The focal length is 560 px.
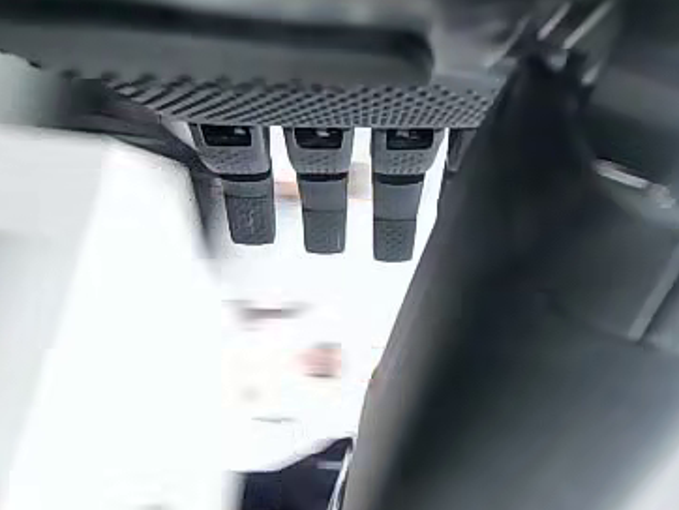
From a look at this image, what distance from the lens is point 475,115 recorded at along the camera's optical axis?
7.8cm

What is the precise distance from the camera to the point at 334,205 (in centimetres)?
16.4

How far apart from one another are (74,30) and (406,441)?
0.174 feet

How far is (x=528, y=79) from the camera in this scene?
52mm

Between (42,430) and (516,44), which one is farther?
(42,430)

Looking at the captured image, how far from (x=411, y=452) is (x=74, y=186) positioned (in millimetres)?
266

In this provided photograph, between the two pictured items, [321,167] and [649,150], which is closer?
[649,150]

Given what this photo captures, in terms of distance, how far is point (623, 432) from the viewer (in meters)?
0.049

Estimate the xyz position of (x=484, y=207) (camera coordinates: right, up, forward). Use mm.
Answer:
(14, 5, 54)

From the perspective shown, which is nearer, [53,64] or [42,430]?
[53,64]

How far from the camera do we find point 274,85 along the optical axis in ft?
0.215

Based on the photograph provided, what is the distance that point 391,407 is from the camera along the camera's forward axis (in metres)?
0.064

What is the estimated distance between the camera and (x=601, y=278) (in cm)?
4.6

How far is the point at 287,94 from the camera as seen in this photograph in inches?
2.72

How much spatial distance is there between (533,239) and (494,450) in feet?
0.073

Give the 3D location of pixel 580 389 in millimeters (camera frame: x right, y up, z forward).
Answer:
(22, -12, 48)

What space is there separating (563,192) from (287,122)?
0.158 ft

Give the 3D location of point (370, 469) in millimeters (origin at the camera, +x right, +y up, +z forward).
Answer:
(4, -27, 68)

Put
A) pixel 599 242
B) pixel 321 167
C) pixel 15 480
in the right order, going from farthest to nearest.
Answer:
1. pixel 15 480
2. pixel 321 167
3. pixel 599 242

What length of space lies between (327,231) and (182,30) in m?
0.123

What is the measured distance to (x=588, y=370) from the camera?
0.156ft

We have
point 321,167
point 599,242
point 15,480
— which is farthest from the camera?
point 15,480
